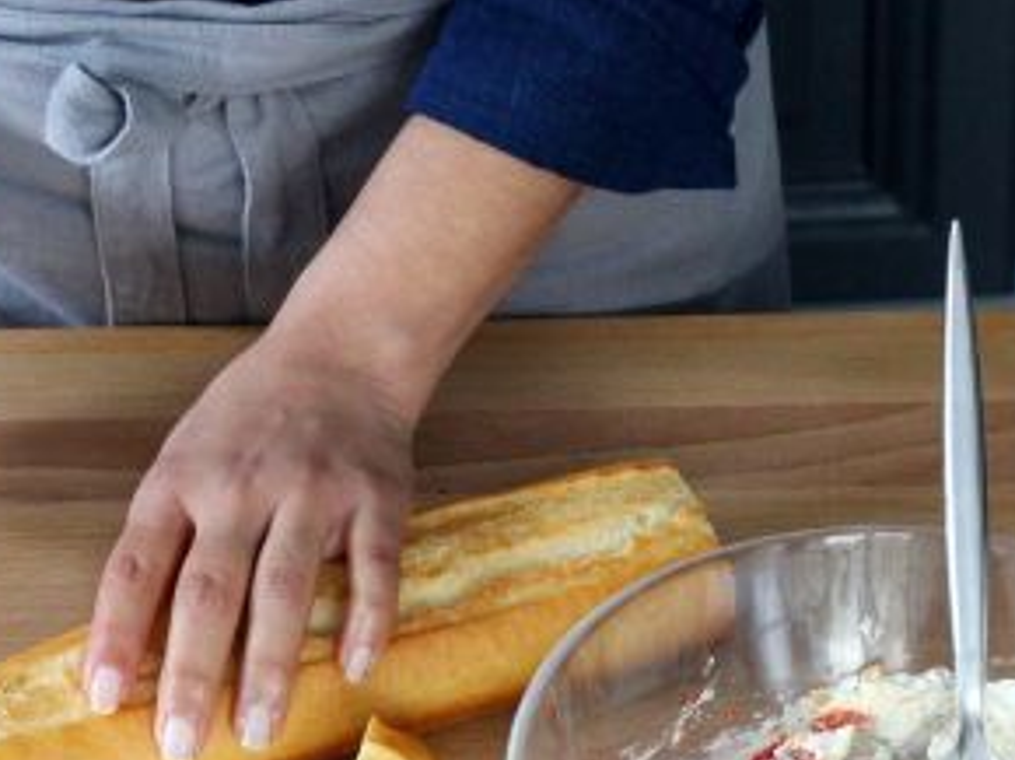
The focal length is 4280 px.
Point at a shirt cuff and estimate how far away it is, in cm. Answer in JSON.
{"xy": [586, 71], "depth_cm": 137.7}
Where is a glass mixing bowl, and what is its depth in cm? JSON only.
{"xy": [796, 646], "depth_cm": 131.3}
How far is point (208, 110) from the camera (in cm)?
148.7
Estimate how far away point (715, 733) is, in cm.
130.9
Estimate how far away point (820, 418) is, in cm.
143.4
